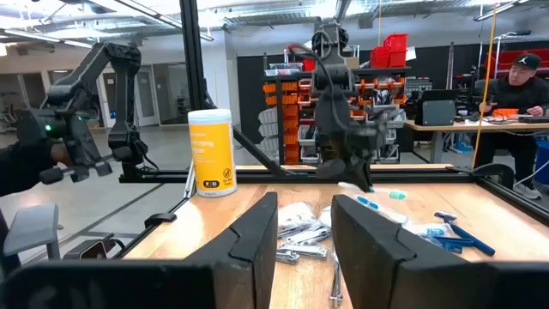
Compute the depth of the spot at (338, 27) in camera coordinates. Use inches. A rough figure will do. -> From the viewpoint of this photo, the spot at (338, 27) is 25 inches away.
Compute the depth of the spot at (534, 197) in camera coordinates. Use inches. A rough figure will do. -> From the viewpoint of this photo, the spot at (534, 197) is 100 inches away.
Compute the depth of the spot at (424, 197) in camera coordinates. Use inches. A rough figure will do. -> From the viewpoint of this photo, the spot at (424, 197) is 25 inches away.
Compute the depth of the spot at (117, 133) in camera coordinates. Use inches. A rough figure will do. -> From the viewpoint of this photo, the spot at (117, 133) is 30 inches away.
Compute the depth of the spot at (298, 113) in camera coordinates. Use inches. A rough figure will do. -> From the viewpoint of this photo, the spot at (298, 113) is 108 inches away.
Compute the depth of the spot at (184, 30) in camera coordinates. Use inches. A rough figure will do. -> From the viewpoint of this photo, the spot at (184, 30) is 28 inches away.
